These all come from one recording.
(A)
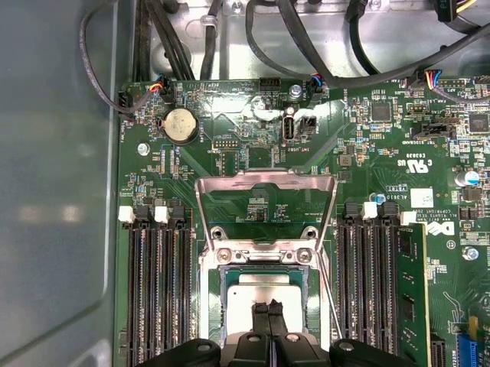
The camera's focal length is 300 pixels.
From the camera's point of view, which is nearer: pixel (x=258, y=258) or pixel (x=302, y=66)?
pixel (x=258, y=258)
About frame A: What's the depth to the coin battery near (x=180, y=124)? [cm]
18.3
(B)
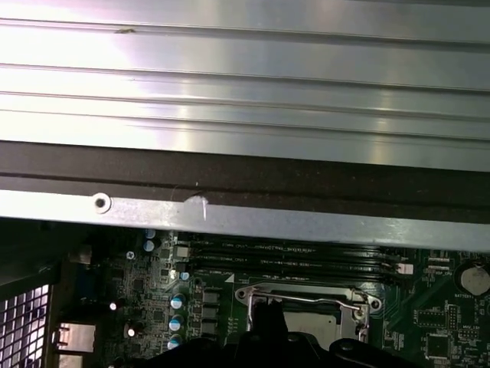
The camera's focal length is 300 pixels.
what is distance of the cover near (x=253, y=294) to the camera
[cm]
21.2
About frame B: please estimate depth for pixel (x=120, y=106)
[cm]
25.6
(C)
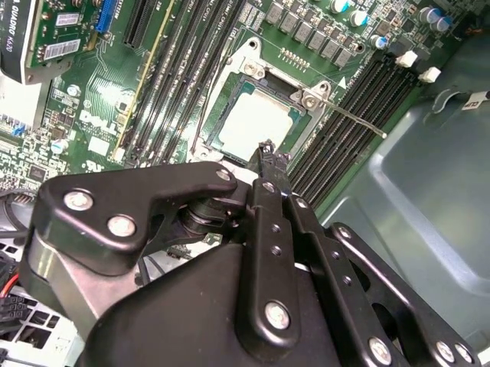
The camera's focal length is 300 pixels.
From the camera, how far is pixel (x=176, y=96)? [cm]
20.6
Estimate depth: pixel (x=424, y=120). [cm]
20.7
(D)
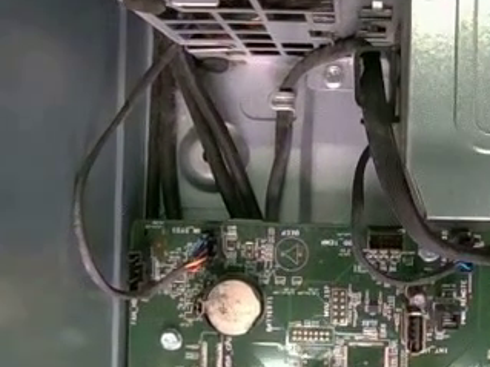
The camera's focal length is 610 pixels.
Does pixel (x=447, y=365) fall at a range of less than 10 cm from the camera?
No.
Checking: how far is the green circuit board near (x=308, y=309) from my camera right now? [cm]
22.5
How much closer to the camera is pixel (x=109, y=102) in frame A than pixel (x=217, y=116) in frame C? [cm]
4.9
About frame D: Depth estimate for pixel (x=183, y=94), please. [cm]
23.8
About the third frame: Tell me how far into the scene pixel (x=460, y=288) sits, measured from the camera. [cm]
13.7
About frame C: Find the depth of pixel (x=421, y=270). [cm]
15.8
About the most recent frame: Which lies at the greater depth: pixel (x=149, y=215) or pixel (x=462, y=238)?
pixel (x=149, y=215)
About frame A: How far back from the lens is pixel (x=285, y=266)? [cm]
17.5
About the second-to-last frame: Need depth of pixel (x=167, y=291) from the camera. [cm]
6.4
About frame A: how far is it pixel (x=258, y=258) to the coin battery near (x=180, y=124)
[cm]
9.2
